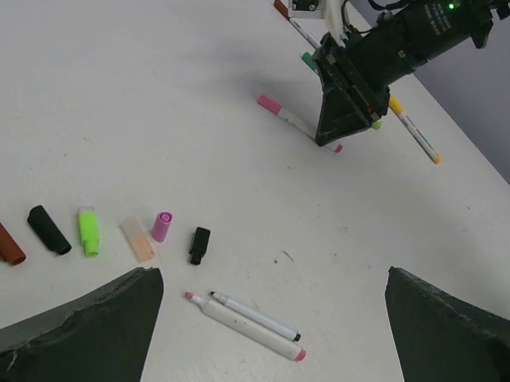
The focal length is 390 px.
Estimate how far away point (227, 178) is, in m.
0.400
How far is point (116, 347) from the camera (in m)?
0.111
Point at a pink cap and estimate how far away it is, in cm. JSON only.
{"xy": [163, 219], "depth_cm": 31.1}
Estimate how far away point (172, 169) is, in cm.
37.7
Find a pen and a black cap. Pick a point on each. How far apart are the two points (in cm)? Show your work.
Pen: pixel (232, 303), depth ~ 32.4 cm
Black cap: pixel (40, 221), depth ~ 28.9 cm
Difference across the image ~ 15.6 cm
Depth difference = 32.4 - 28.9 = 3.5 cm
Straight-line distance = sqrt(difference across the image**2 + depth difference**2) = sqrt(15.6**2 + 3.5**2) = 16.0 cm
